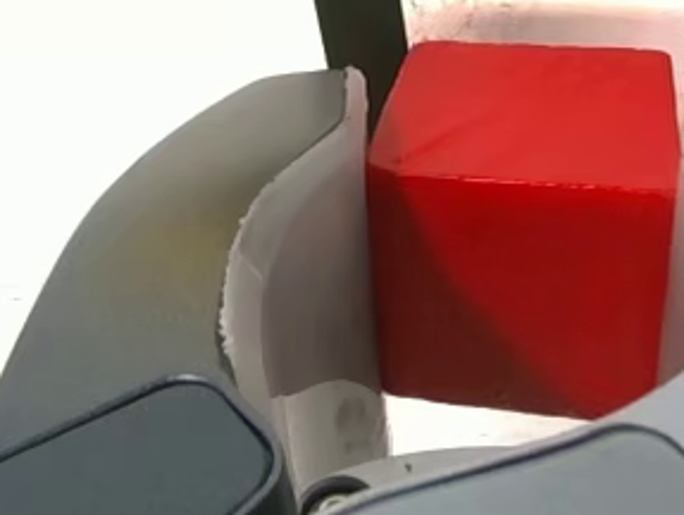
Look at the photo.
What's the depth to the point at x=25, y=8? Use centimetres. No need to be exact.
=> about 20 centimetres
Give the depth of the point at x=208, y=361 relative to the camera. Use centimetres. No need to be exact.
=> about 8 centimetres
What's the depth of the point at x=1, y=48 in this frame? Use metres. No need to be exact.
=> about 0.21 metres
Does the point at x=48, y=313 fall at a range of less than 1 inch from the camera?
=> no
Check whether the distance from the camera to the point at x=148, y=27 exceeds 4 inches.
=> yes
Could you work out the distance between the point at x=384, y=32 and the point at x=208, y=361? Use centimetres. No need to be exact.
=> about 12 centimetres
